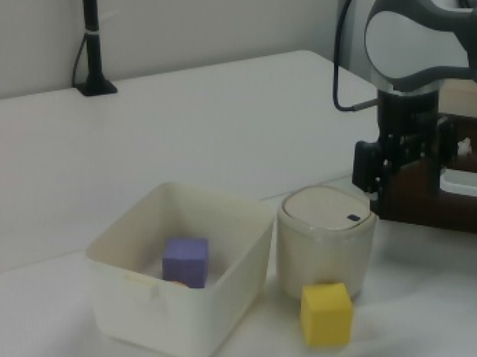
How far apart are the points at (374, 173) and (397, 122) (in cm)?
8.4
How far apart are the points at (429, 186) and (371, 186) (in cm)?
11.0
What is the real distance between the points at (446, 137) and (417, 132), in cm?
8.8
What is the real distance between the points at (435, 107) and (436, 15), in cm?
22.6
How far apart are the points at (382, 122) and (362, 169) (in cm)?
6.1
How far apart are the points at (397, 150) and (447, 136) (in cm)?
8.1
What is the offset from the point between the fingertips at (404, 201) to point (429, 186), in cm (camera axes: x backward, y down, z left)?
-1.9, -2.1, -3.4
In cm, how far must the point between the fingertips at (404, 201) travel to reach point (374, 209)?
5.5
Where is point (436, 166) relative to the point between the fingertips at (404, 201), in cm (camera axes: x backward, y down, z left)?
0.8, -4.4, -4.0
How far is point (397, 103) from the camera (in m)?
0.972
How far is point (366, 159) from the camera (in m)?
1.000
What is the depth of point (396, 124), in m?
0.988
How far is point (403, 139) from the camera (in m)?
1.018
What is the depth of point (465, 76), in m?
0.775
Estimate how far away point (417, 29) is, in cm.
78.1
